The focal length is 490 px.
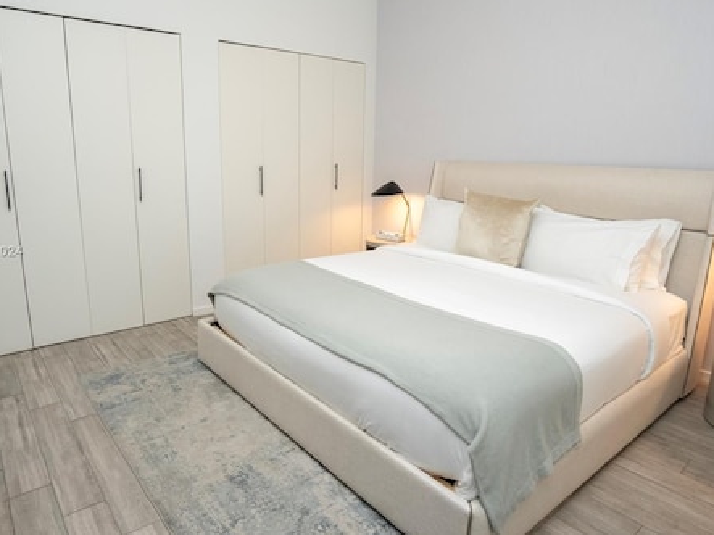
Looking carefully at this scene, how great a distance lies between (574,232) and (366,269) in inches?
47.6

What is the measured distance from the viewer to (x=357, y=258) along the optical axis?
3182mm

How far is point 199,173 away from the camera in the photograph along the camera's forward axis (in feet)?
11.5

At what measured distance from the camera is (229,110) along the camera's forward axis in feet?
11.8

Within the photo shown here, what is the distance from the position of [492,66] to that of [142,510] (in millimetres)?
3392

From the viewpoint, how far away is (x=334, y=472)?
1.99m

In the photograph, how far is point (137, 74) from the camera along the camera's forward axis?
3.10 m

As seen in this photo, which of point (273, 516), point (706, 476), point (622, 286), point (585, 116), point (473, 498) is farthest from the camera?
point (585, 116)

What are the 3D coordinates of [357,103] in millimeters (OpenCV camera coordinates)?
(-10, -1479, 4366)

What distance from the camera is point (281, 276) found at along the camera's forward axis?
2635mm

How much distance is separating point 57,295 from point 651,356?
336cm

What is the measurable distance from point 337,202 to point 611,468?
9.83 feet

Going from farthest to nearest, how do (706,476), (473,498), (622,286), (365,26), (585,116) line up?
1. (365,26)
2. (585,116)
3. (622,286)
4. (706,476)
5. (473,498)

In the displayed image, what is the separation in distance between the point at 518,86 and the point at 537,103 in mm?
201

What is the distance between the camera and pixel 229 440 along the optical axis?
2.20 meters

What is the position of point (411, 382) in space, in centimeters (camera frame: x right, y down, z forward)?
(18, 38, 164)

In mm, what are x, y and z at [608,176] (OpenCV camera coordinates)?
(1477, -542, 2956)

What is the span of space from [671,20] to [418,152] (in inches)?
75.9

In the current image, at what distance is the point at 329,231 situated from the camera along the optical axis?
447cm

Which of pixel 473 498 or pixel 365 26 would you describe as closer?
pixel 473 498

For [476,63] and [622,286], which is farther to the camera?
[476,63]

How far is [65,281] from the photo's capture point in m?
3.08

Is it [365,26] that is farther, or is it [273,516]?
[365,26]
